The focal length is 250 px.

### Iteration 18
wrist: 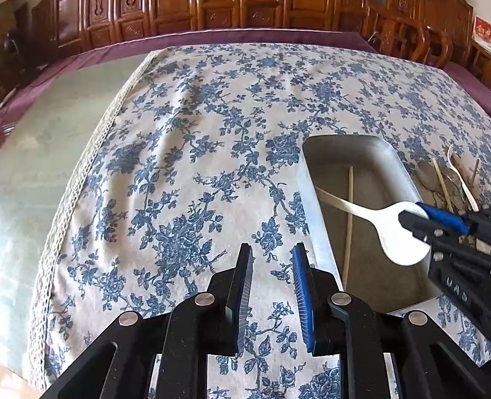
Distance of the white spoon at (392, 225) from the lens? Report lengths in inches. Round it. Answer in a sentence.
That's 8 in.

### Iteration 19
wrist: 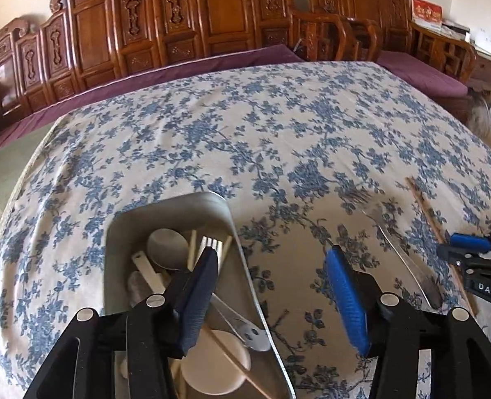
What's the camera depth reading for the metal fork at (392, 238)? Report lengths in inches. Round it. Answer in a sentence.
I'd estimate 10 in.
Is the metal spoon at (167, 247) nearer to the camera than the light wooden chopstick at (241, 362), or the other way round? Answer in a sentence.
I'd say the light wooden chopstick.
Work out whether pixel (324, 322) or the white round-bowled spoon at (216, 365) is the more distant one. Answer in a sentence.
Pixel (324, 322) is deeper.
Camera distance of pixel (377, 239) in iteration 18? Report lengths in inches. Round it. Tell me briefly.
Somewhere near 10 in.
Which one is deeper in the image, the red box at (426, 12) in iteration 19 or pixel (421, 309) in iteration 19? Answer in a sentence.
The red box at (426, 12) in iteration 19 is the farther one.
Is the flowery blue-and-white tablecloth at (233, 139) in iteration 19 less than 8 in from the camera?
No.
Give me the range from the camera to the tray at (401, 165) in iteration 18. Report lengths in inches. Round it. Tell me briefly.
Roughly 10 in.
